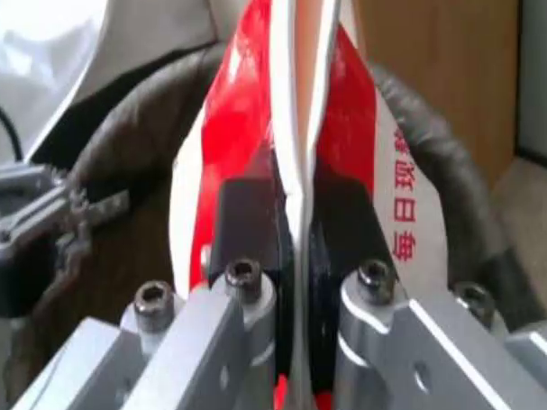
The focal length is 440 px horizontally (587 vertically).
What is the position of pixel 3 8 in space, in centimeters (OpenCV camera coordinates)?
(-38.2, -20.8, 57.8)

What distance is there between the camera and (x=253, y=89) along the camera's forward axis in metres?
0.134

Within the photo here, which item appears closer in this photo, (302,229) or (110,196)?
(302,229)

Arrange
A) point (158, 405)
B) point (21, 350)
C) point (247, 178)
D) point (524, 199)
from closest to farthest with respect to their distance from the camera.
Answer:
point (158, 405) → point (247, 178) → point (21, 350) → point (524, 199)

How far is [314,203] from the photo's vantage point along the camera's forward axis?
11.2 cm

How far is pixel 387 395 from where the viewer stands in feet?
0.303

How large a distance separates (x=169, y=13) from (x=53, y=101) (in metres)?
0.245

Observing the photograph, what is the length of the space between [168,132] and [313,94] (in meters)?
0.168

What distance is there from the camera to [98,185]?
0.903 feet

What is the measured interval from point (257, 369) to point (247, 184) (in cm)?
3.8

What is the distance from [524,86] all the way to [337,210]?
0.756 m

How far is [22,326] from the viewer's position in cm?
25.2

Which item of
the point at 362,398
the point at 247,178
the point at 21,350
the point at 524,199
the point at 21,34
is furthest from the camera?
the point at 524,199

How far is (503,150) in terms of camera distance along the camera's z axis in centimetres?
74.3

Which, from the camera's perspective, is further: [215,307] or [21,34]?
[21,34]

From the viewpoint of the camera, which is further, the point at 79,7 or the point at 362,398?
the point at 79,7

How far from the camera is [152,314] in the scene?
3.42 inches

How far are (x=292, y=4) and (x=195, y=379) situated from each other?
72 millimetres

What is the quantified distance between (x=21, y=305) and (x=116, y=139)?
0.297ft

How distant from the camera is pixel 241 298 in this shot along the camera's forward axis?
88 millimetres

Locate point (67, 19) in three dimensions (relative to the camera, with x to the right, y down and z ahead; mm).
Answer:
(-297, -200, 598)

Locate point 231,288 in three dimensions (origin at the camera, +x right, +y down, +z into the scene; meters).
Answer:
(-0.009, 0.012, 0.089)

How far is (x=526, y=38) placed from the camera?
694 mm
